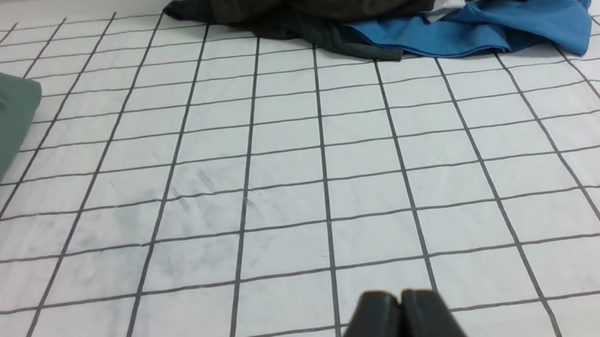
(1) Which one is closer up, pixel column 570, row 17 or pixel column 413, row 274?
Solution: pixel column 413, row 274
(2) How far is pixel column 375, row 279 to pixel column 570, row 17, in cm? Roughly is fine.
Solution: about 32 cm
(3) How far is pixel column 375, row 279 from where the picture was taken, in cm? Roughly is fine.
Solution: about 34 cm
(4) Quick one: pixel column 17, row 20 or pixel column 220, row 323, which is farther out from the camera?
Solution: pixel column 17, row 20
